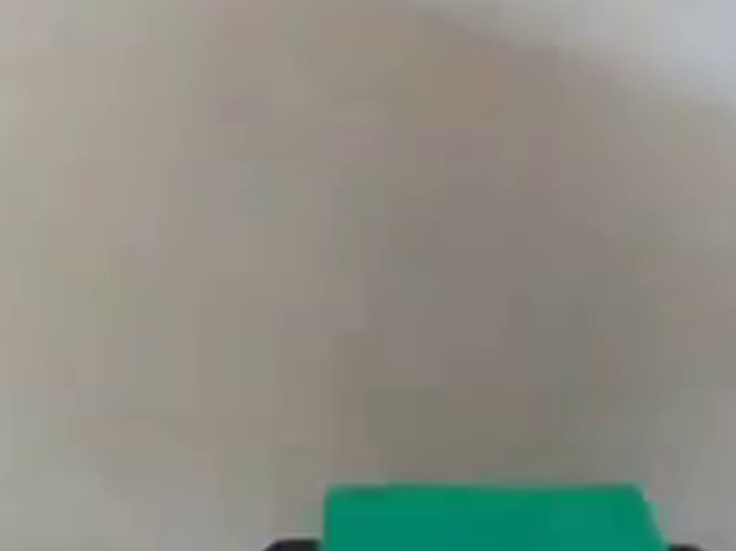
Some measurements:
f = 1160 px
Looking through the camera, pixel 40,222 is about 12.3 cm away.
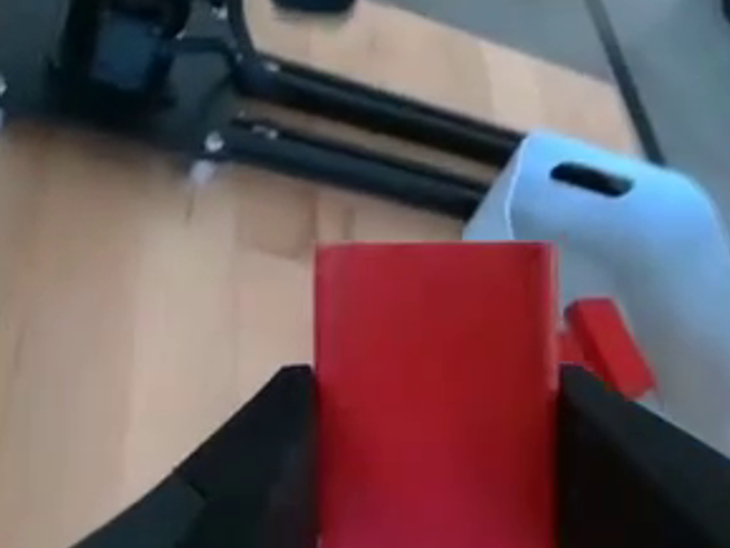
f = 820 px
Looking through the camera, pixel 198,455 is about 8.0 cm away.
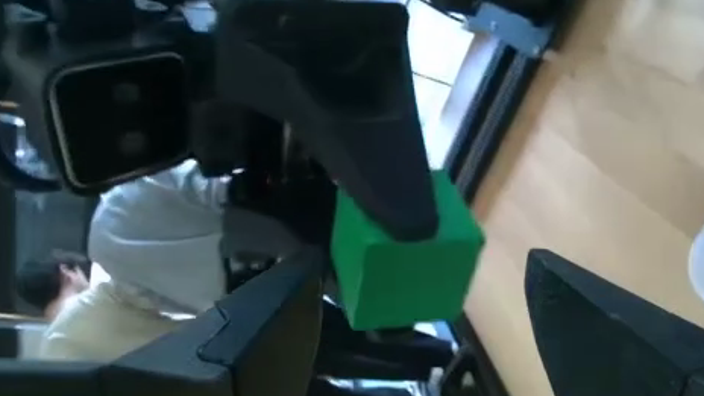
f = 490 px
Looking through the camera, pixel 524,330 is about 49.9 cm away.
